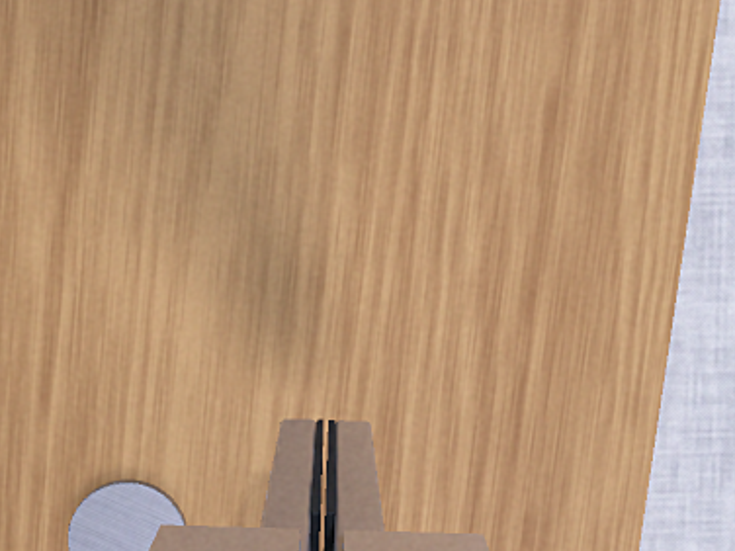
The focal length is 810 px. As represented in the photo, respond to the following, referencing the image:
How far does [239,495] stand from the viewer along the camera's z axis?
6.56 inches

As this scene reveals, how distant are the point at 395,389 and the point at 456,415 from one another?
0.53 inches

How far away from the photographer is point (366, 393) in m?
0.17

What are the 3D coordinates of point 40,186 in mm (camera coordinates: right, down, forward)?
(-65, -18, 157)

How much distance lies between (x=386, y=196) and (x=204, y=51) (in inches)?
1.78

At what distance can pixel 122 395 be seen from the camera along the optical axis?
6.42 inches

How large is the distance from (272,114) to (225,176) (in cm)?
1.5

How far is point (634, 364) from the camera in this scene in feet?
0.54

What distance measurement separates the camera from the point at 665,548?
174 mm

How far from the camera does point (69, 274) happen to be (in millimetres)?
159

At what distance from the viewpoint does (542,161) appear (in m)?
0.16

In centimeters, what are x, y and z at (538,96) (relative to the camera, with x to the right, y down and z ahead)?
(3.3, -3.5, 15.8)

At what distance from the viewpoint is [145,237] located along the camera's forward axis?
0.521ft
